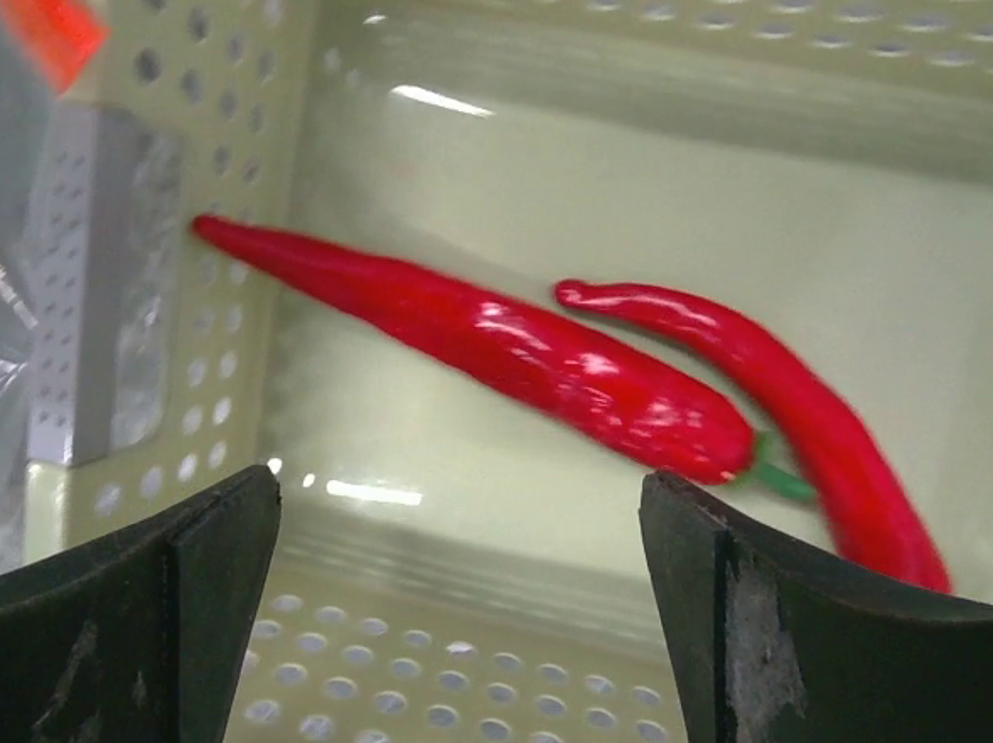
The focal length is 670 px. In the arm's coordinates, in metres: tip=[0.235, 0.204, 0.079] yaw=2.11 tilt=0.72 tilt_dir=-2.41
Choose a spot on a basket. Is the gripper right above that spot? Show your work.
Basket: pixel (440, 742)
Spot straight below the gripper: (510, 414)
Gap right in the picture ≈ -0.009 m
Gap up in the picture ≈ -0.077 m
Picture right, in the arm's axes = (cos(yaw), sin(yaw)) = (cos(2.11), sin(2.11)) = (-0.513, 0.858)
Picture up, in the arm's axes = (-sin(yaw), cos(yaw)) = (-0.858, -0.513)
Move = gap right * picture right + gap up * picture up = -0.009 * (-0.513, 0.858) + (-0.077) * (-0.858, -0.513) = (0.071, 0.032) m
New position = tip + move = (0.235, 0.204) + (0.071, 0.032) = (0.306, 0.236) m
Distance to move = sqrt(0.071^2 + 0.032^2) = 0.078 m
Lined up (within 0.02 m)? 0.078 >= 0.02, so no
